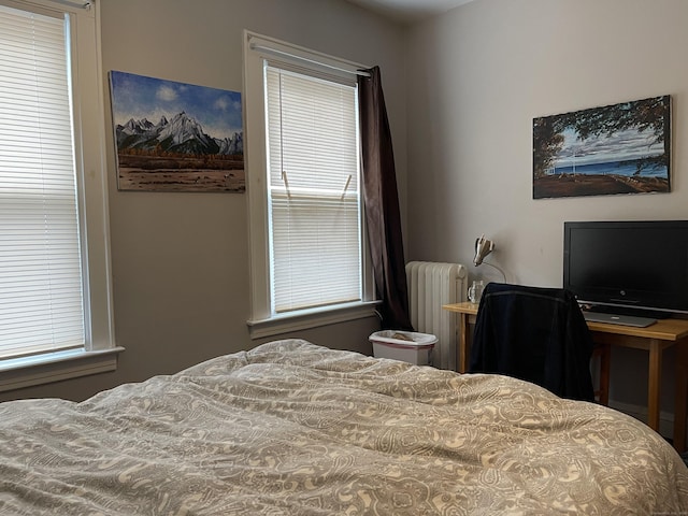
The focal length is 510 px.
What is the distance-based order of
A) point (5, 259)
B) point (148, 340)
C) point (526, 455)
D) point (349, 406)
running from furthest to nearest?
point (148, 340), point (5, 259), point (349, 406), point (526, 455)

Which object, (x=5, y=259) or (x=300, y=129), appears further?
(x=300, y=129)

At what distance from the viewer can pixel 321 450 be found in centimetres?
120

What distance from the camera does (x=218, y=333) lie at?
286 centimetres

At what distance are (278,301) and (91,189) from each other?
126 cm

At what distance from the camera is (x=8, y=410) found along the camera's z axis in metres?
1.45

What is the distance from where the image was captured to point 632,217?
2.87 m

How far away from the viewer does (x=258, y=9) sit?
117 inches

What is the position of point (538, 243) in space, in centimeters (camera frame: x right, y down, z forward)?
(124, -9, 328)

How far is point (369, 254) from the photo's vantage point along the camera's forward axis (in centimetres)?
371

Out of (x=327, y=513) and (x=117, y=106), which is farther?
(x=117, y=106)

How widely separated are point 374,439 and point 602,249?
2.15 m

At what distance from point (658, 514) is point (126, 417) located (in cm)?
130

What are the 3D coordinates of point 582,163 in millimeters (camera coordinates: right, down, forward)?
(1407, -556, 3037)

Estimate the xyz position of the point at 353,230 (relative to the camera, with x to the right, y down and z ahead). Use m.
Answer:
(0.06, -0.19, 3.63)

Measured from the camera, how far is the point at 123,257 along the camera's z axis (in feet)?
8.11

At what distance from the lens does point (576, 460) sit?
1.09 m

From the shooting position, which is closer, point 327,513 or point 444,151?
point 327,513

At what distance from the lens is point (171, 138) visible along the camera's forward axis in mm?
2592

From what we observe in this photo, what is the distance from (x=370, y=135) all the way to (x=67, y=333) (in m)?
2.24

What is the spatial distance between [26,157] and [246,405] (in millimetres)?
1557

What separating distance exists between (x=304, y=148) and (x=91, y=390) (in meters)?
1.85

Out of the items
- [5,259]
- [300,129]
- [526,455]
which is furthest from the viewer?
[300,129]
